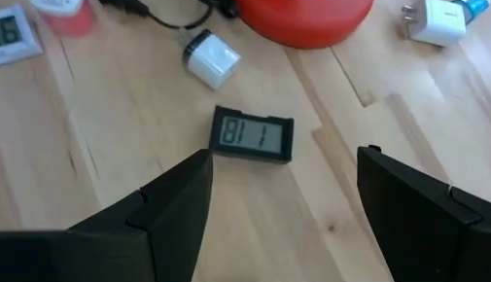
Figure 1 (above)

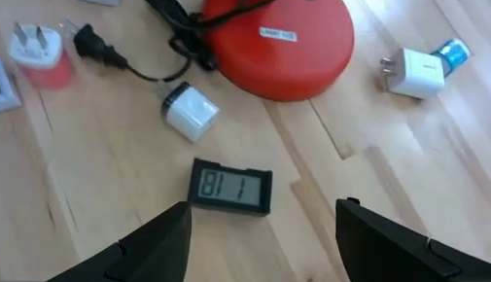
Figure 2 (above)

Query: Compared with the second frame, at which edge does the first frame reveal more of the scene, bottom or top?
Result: bottom
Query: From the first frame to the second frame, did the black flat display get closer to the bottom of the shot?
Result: yes
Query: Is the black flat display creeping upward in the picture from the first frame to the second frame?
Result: no
